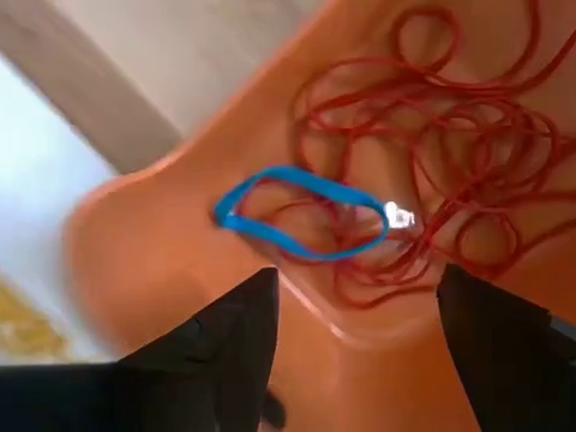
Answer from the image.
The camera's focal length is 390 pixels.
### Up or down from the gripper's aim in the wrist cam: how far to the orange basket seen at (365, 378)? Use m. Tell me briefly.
Go 0.07 m down.

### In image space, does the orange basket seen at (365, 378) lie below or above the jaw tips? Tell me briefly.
In the shot, the orange basket seen at (365, 378) is below the jaw tips.

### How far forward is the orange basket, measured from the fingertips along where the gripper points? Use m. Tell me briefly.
0.04 m.

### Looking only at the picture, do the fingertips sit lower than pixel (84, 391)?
No.

